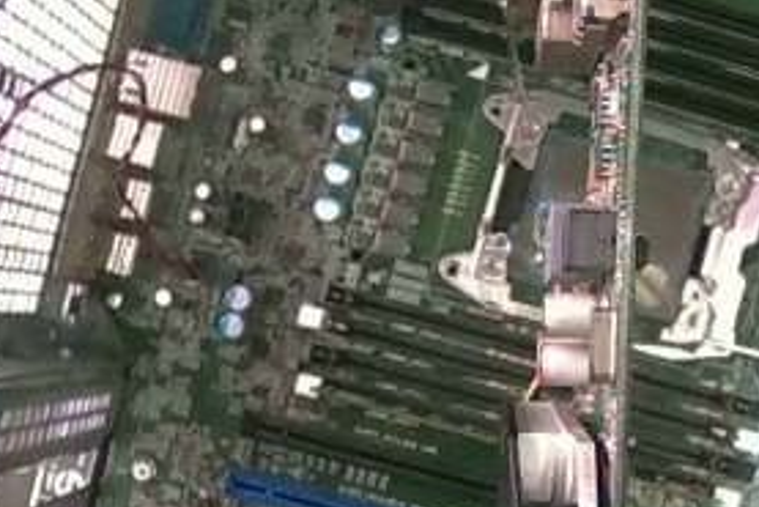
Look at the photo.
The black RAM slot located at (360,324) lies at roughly 360 mm from the camera.
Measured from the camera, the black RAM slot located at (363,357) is 361 mm away.
